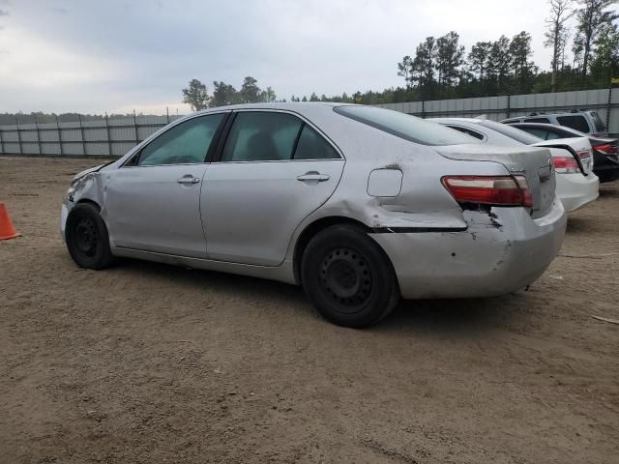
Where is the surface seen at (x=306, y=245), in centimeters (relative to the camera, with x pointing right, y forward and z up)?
(-2, 365, -9)

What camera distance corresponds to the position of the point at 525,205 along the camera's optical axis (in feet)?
10.0

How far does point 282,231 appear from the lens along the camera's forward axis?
3643 mm

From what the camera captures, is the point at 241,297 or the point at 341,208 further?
the point at 241,297

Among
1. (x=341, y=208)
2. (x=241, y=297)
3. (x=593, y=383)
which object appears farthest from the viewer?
(x=241, y=297)

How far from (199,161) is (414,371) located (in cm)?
244

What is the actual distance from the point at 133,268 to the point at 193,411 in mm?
2876

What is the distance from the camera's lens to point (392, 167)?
3215mm

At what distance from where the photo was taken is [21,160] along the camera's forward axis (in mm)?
32188

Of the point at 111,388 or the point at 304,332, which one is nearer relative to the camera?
the point at 111,388

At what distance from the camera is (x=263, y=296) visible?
425cm

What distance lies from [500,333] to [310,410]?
5.15 ft

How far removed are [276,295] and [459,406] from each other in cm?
203

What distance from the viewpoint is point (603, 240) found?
6414 millimetres

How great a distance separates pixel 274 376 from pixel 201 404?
45 centimetres

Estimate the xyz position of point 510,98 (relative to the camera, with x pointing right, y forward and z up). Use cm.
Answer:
(719, 1814, 480)

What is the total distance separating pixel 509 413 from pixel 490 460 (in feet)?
1.39

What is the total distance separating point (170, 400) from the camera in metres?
2.65

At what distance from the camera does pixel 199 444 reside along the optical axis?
2.29m

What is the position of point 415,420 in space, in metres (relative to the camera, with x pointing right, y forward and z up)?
(0.51, 2.43, -0.91)

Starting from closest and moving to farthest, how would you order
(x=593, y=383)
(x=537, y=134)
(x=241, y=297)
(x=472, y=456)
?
(x=472, y=456) < (x=593, y=383) < (x=241, y=297) < (x=537, y=134)

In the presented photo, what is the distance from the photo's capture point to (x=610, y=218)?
319 inches

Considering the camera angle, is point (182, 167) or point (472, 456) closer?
point (472, 456)
